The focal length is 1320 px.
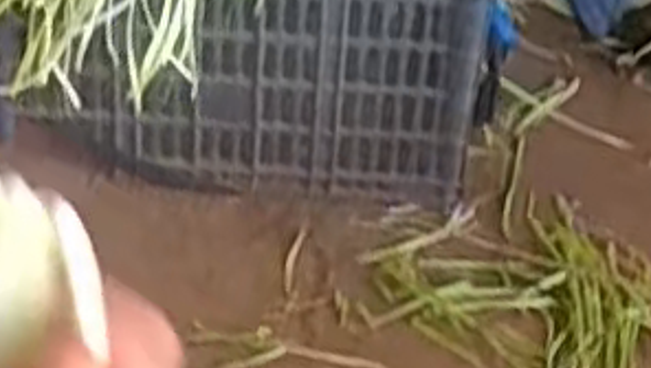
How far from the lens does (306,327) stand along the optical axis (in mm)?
1227

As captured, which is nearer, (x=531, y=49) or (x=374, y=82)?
(x=374, y=82)

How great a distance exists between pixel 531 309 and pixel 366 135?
0.24 meters

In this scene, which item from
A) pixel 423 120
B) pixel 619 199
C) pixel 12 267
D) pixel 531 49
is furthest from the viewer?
pixel 531 49

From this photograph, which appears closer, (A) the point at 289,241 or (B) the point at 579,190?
(A) the point at 289,241

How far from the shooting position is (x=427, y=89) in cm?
130.3

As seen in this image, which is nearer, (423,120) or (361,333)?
(361,333)

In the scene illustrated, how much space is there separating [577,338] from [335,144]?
307 millimetres

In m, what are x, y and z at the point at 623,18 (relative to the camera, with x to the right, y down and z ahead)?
(0.357, -0.198, 1.602)

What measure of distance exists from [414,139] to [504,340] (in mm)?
233

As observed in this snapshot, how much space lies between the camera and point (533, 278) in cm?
127.0

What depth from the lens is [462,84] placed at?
4.285ft

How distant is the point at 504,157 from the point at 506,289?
0.25 meters

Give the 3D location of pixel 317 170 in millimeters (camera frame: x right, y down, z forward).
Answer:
(-8, -13, 1343)

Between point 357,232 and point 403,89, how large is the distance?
153 millimetres

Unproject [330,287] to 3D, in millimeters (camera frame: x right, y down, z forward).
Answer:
(5, 96, 1240)

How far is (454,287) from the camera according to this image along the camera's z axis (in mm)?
1248

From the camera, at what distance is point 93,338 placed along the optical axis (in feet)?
0.80

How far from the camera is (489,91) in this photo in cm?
139.4

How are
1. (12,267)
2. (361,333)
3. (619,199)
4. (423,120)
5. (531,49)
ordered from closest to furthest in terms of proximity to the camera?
(12,267)
(361,333)
(423,120)
(619,199)
(531,49)

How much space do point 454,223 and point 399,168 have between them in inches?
3.03

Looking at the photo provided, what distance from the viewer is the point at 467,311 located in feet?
4.03

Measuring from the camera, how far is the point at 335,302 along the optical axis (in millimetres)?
1230
